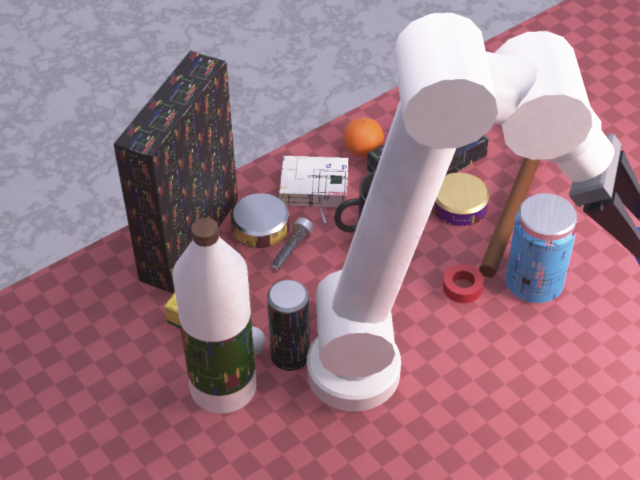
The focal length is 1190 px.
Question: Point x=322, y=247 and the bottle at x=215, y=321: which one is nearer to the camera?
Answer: the bottle at x=215, y=321

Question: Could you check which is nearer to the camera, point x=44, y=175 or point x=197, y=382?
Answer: point x=197, y=382

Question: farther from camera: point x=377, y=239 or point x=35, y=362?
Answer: point x=35, y=362

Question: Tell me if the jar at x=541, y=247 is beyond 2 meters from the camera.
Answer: no

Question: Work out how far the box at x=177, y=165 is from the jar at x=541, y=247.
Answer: approx. 0.49 meters

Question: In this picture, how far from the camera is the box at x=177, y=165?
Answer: approx. 1.56 meters

